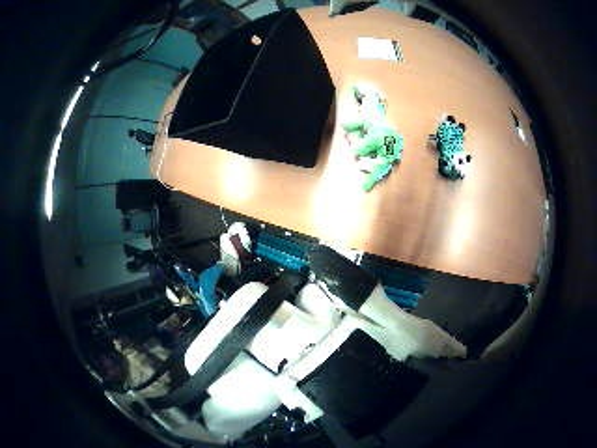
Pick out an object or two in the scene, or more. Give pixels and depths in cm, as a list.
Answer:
- green plush toy (374, 135): 23.6 cm
- orange-brown table (355, 215): 34.4 cm
- black container (271, 94): 14.4 cm

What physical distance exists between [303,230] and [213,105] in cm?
44.7

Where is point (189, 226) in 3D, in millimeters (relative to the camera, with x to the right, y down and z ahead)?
(-2012, 127, 2222)

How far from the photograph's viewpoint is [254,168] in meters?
0.46

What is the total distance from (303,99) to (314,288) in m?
0.35

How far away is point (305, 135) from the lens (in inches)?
10.40

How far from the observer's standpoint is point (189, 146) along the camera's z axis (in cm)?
65.0

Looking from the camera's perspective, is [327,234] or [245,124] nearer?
[245,124]

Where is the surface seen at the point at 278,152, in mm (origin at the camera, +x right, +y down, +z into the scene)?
(-34, -128, 248)

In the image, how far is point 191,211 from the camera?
2.13 m

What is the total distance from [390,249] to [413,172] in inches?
7.89

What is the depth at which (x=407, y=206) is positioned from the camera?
286 mm

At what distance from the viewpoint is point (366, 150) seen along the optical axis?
26.5cm

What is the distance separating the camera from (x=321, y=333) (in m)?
0.16

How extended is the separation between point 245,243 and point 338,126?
108.6cm

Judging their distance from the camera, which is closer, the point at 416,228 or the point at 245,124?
the point at 245,124

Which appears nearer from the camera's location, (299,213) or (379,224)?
(379,224)

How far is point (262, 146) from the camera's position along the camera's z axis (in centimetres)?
22.6
